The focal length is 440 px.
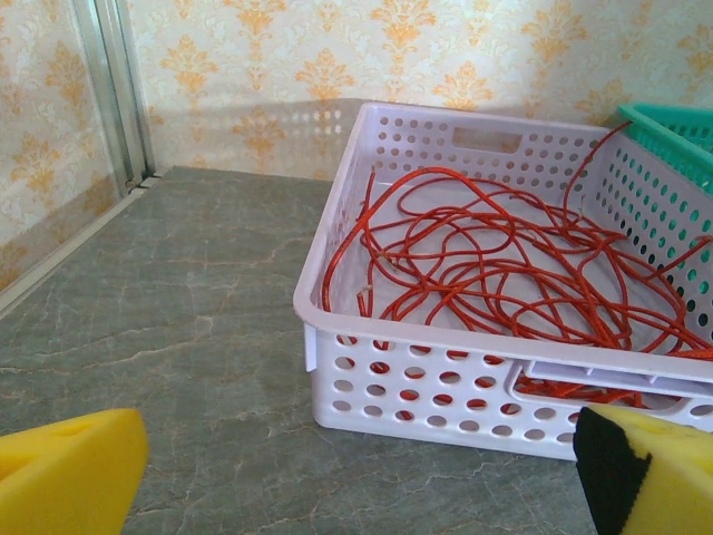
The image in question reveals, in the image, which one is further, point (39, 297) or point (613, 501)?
point (39, 297)

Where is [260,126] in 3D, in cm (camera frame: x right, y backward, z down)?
(-10.0, -48.0, -15.6)

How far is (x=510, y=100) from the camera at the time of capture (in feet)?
1.448

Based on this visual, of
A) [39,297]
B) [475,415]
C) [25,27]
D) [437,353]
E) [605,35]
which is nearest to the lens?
[437,353]

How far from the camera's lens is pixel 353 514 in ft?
0.609

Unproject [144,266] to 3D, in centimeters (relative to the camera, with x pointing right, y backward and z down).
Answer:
(-15.2, -32.2, -0.1)

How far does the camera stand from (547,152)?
0.436 m

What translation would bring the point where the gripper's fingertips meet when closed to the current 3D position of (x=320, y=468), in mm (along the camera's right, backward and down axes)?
(-15, -108, 58)

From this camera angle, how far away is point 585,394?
0.182 metres

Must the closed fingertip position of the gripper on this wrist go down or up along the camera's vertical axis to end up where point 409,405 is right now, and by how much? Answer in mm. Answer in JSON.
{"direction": "down", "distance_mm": 26}

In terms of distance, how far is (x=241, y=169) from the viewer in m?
0.508

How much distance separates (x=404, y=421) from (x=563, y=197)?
0.346 meters

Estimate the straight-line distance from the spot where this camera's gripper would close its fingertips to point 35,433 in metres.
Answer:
0.061

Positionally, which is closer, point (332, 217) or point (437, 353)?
point (437, 353)

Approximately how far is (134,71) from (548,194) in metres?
0.454

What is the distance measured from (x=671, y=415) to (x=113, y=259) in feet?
1.149

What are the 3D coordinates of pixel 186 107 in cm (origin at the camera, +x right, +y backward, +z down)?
(-18.0, -47.7, -17.6)

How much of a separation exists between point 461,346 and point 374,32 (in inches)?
14.46

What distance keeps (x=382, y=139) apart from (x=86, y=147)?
0.993 feet

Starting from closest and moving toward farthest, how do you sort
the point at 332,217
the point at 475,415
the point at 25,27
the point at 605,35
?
the point at 475,415 < the point at 332,217 < the point at 25,27 < the point at 605,35

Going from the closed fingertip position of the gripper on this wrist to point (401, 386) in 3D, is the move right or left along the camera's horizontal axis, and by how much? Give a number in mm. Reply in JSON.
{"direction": "right", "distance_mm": 20}

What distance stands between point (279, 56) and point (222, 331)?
30.5 centimetres

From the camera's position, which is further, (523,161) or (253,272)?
(523,161)

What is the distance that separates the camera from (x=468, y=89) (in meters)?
0.440

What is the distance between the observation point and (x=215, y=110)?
0.476 metres

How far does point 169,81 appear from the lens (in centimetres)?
46.4

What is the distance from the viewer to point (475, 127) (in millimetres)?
432
